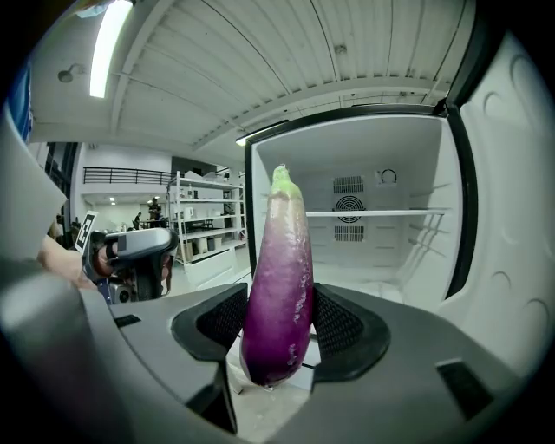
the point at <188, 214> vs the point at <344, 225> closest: the point at <344, 225>
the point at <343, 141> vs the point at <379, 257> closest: the point at <343, 141>
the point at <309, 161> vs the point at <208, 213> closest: the point at <309, 161>
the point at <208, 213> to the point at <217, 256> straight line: 295.3 cm
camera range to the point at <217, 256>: 75.2 cm
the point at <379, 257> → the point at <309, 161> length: 35.5 cm
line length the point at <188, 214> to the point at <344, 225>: 307.0 cm
